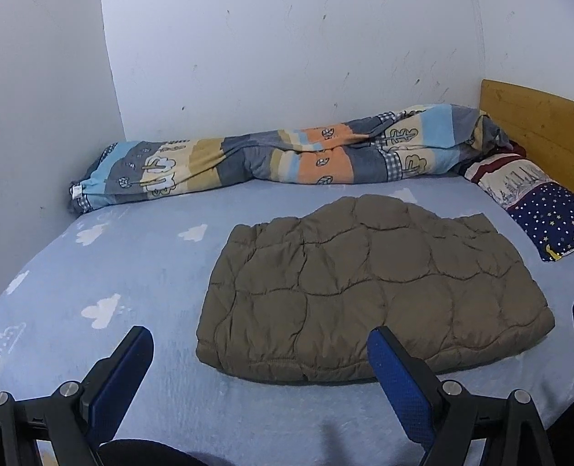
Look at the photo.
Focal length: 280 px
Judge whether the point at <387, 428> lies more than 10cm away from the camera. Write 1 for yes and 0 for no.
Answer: 1
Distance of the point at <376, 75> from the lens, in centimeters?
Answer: 114.8
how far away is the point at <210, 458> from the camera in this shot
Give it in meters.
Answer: 0.233
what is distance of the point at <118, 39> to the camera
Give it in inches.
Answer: 39.1
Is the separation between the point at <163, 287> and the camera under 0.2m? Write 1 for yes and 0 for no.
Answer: 0
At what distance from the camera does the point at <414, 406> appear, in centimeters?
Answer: 7.0
